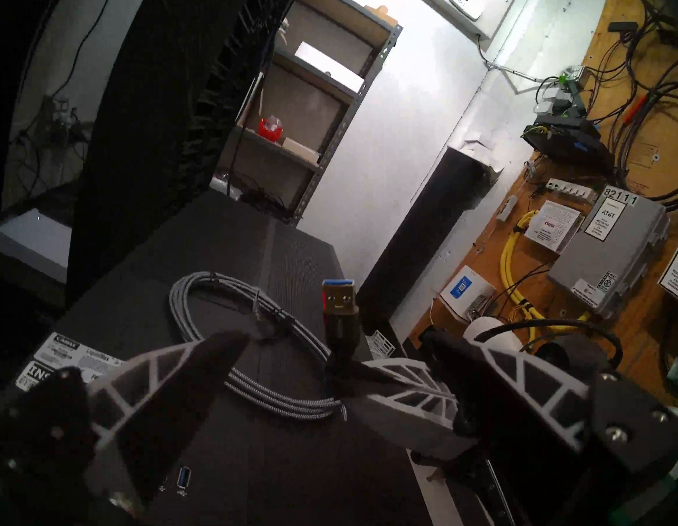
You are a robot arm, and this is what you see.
Of the point at (276, 103) and the plug near (338, 300), the camera is farther from the point at (276, 103).
The point at (84, 225) appears at a camera distance of 401mm.
From the camera's viewpoint, the closer of the point at (382, 295) and the point at (242, 487) is the point at (242, 487).
